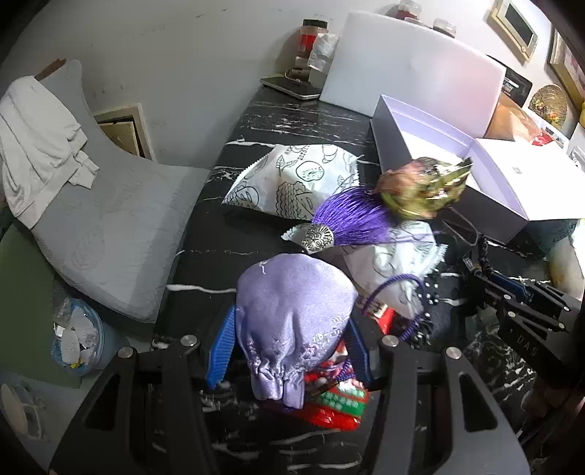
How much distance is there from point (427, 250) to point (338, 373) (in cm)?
10.3

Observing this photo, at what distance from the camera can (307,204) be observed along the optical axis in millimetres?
156

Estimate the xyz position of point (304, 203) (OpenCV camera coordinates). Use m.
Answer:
(0.011, -0.023, 0.157)

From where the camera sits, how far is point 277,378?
0.269 ft

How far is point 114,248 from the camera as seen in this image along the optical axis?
0.443 m

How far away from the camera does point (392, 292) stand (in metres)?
0.114

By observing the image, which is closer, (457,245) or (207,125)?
(457,245)

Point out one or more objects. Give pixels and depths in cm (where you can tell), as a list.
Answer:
- black marble table [285, 121]: 30.8 cm
- jar [311, 40]
- red snack packet [336, 406]: 10.1 cm
- lilac satin drawstring pouch [292, 311]: 9.1 cm
- purple tassel [350, 219]: 13.4 cm
- white cloth [37, 145]

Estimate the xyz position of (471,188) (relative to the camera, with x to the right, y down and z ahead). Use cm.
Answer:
(19.7, -5.1, 17.9)

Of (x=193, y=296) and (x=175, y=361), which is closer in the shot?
(x=175, y=361)

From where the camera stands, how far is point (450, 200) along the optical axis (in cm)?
13.3

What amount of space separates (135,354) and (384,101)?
39.8 centimetres

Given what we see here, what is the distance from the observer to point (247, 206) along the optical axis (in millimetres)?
179

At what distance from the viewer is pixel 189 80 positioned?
50.7cm

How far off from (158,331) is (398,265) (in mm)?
159

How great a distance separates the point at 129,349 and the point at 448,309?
8.89 inches

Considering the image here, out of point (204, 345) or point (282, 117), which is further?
point (282, 117)

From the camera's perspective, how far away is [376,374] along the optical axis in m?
0.063
